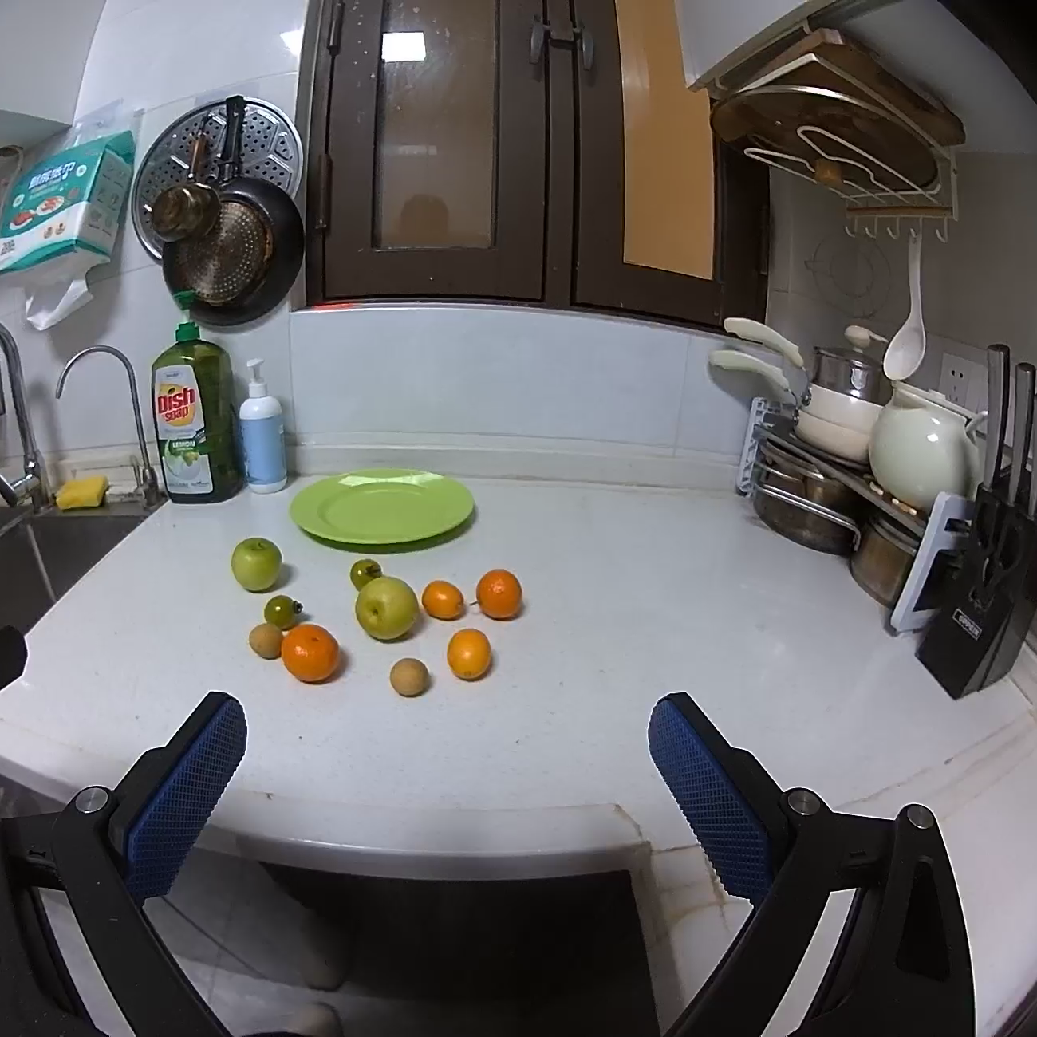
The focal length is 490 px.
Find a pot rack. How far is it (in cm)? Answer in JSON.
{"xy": [831, 478], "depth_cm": 49.6}
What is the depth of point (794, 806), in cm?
6.2
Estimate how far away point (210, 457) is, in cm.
60.1
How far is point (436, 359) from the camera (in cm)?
65.9
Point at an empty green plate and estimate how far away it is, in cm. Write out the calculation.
Position in the image: (381, 508)
Edge pixels: (290, 515), (475, 507)
Size in the image = sqrt((475 - 290)^2 + (515 - 507)^2) = 185 px
Physical size: about 21.9 cm
Depth = focal length * physical size / size in the image = 490 * 21.9 / 185 = 58.0 cm
